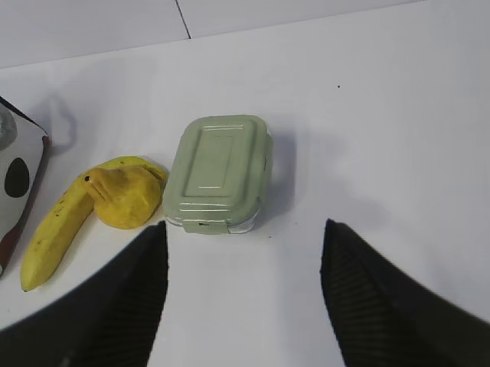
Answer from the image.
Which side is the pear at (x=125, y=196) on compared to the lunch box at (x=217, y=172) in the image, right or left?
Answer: left
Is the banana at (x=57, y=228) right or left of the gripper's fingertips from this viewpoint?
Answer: left
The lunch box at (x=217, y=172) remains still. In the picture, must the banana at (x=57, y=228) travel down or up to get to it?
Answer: up
